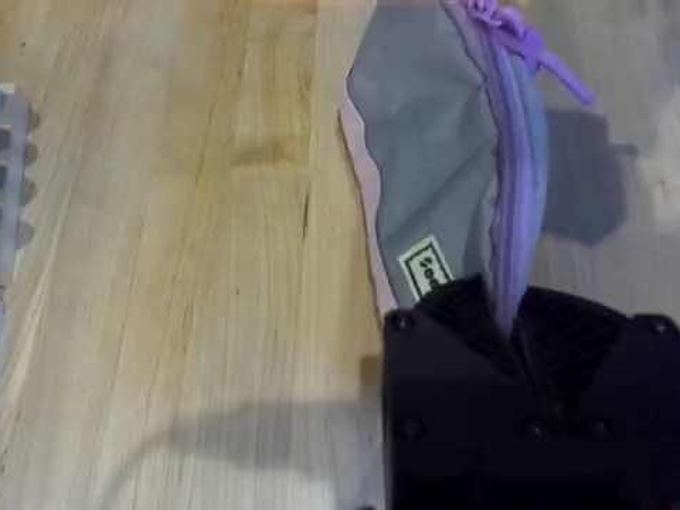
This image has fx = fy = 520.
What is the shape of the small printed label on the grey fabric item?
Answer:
Rectangular
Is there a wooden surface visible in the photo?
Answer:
Yes, there is.
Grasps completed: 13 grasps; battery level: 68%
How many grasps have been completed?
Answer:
13 grasps
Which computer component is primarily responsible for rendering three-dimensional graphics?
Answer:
The graphics processing unit (GPU)
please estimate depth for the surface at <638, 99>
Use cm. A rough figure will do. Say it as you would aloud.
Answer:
Thirty-two centimetres.
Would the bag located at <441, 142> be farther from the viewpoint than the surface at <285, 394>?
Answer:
No.
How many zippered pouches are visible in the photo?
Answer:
There is one zippered pouch.
